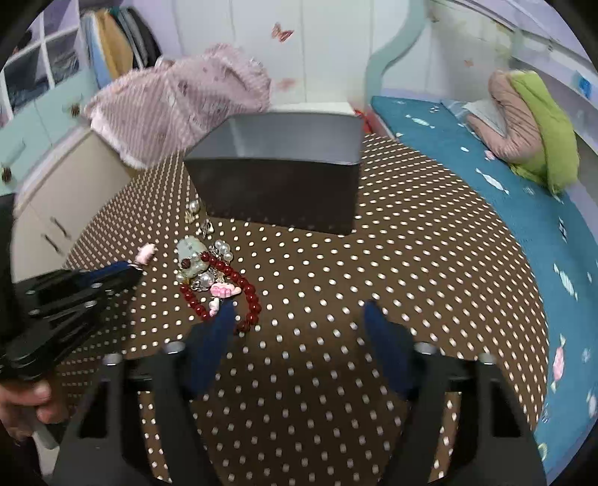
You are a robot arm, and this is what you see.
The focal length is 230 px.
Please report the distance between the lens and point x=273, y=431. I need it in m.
0.102 m
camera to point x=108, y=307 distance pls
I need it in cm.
15.8 cm
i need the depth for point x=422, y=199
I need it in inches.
8.2 in
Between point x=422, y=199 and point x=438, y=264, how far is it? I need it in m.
0.078 m
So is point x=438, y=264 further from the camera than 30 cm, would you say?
No
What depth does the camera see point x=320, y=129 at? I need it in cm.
17.2 cm
